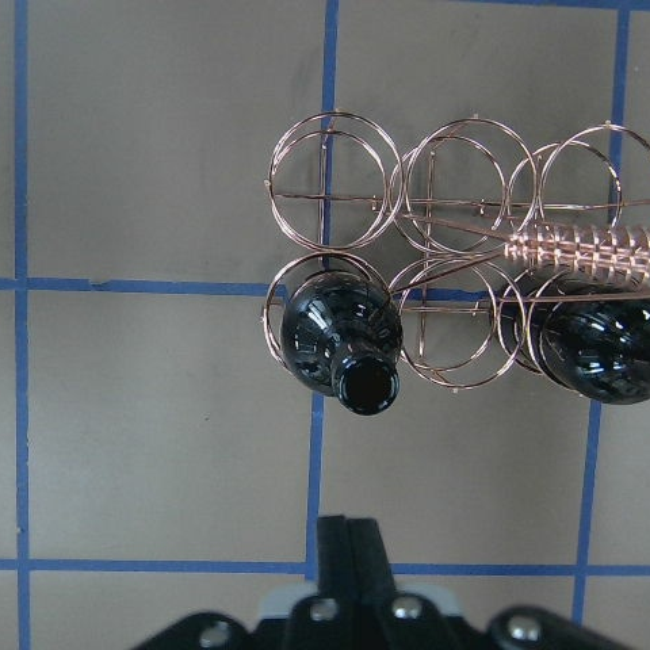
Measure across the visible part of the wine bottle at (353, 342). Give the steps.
Real size ≈ 7.0 cm
Edge pixels: (280, 338), (400, 345)
Apparent size = √((400 - 280)² + (345 - 338)²) = 120 px
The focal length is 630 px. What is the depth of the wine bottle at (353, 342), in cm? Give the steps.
Depth = focal length · real size / apparent size = 630 · 7.0 / 120 = 36.8 cm
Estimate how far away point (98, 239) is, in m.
0.510
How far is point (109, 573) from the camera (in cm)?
53.9
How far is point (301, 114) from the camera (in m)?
0.505
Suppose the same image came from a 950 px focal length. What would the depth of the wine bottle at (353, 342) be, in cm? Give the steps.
Depth = focal length · real size / apparent size = 950 · 7.0 / 120 = 55.4 cm
